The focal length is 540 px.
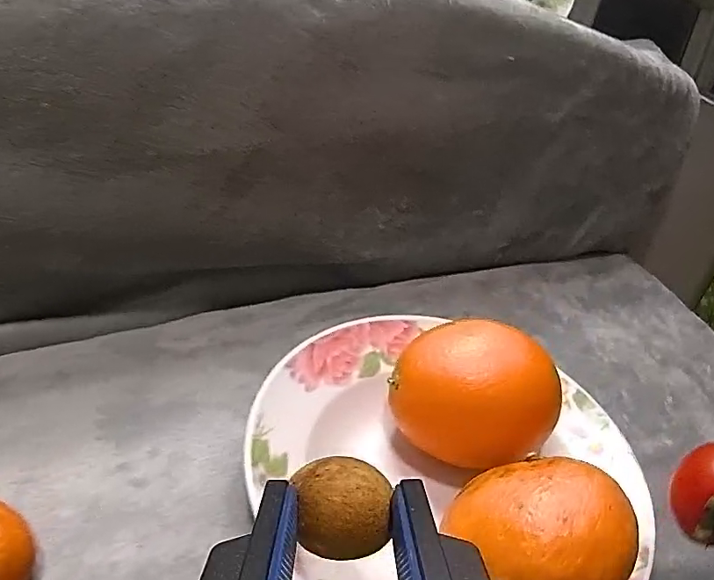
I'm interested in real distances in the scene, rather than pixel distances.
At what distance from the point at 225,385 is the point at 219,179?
3.80 inches

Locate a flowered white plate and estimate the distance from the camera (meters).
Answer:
[285, 419], 0.209 meters

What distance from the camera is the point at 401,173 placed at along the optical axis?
0.302m

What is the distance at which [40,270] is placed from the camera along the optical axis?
0.740 ft

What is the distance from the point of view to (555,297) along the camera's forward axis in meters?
0.387

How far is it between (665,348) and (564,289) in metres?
0.095

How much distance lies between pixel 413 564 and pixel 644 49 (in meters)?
0.493

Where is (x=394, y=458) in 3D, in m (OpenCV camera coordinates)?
(0.017, 0.075, 0.233)

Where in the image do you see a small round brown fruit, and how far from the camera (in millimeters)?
[340, 505], 115 millimeters

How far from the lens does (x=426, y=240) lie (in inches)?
13.66

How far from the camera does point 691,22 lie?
149.7 cm

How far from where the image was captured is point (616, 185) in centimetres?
41.8

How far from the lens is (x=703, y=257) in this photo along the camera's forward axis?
0.657 metres

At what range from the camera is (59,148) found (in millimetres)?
192

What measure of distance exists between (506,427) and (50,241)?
0.699 ft

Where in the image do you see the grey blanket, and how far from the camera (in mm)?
(48, 441), 196 mm

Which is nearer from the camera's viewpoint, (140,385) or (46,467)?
(46,467)

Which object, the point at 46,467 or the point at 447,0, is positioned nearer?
the point at 46,467

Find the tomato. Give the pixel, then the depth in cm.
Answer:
(713, 481), 12.1 cm

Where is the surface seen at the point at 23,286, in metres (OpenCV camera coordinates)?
(-0.162, -0.006, 0.227)

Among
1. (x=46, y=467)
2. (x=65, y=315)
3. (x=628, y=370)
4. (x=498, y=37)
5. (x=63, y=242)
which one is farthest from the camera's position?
(x=628, y=370)
